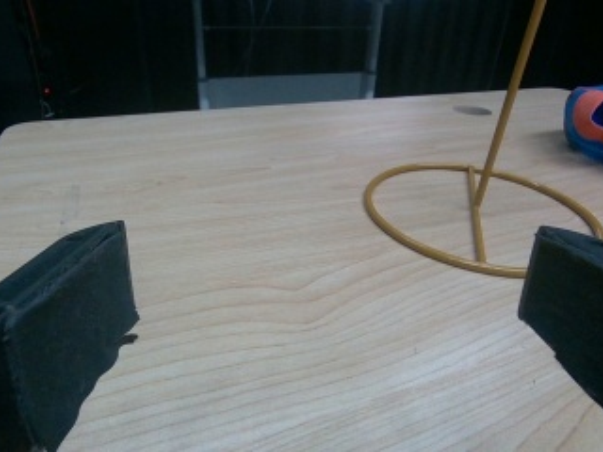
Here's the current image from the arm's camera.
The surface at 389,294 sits 9 inches from the camera.
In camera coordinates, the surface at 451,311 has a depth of 8 inches.
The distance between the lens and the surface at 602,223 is 12 inches.
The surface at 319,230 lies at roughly 11 inches from the camera.
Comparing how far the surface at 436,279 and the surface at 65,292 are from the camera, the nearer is the surface at 65,292.
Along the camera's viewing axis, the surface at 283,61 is 75 inches out.
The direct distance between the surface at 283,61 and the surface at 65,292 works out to 79 inches.
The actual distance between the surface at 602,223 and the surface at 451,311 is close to 7 inches.
